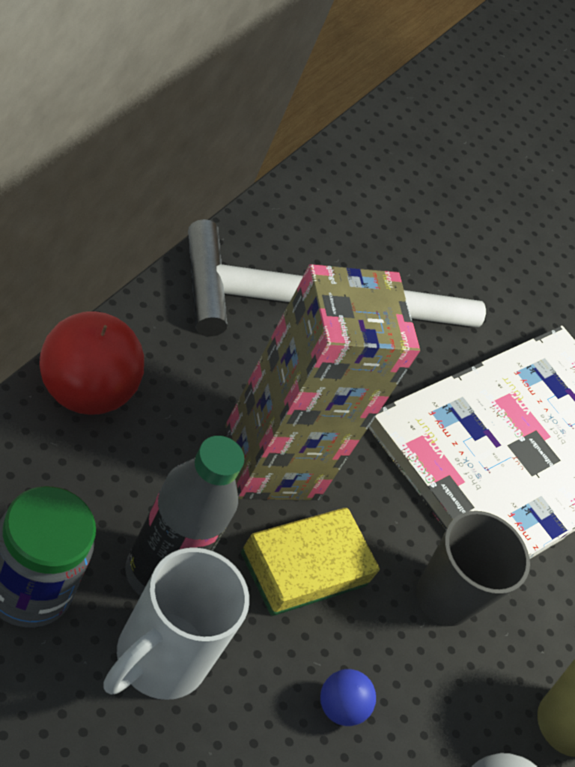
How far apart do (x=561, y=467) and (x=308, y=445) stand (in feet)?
0.905

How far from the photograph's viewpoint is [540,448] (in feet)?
3.736

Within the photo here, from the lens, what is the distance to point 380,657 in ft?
3.231

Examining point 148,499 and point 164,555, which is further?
point 148,499

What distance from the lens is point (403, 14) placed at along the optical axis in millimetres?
3067

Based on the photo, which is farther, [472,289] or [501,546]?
[472,289]

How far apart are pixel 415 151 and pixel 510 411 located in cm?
33.5

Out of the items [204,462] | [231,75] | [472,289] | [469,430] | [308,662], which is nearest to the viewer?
[204,462]

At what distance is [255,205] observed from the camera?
122.3 centimetres

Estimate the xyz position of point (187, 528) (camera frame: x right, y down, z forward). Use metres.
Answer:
(-0.067, 0.097, 0.866)

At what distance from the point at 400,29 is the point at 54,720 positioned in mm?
2435

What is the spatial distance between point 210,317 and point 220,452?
26.9 centimetres

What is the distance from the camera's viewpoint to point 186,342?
1.100 metres

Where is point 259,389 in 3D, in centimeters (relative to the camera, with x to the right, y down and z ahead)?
(-2.1, 0.4, 99.0)

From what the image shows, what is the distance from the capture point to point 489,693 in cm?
99.8

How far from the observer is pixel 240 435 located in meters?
1.025

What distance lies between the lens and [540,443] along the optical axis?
1143 millimetres
